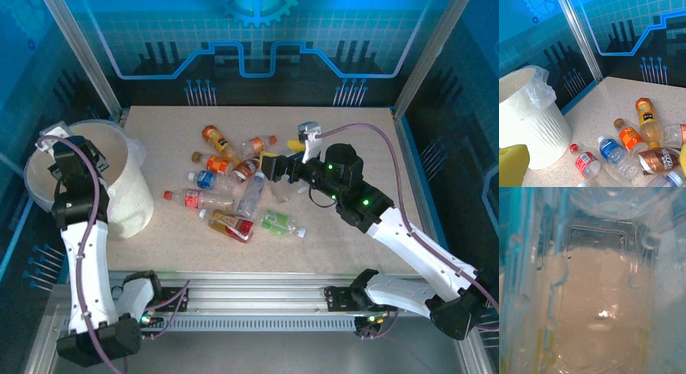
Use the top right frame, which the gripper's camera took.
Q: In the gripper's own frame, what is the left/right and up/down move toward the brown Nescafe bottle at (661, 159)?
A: right by 14.5 centimetres / down by 23.5 centimetres
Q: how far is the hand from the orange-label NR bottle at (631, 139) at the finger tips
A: 37.2 centimetres
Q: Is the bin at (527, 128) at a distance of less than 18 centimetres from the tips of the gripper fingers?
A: no
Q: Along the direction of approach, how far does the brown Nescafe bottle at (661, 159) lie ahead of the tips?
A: 19.6 centimetres
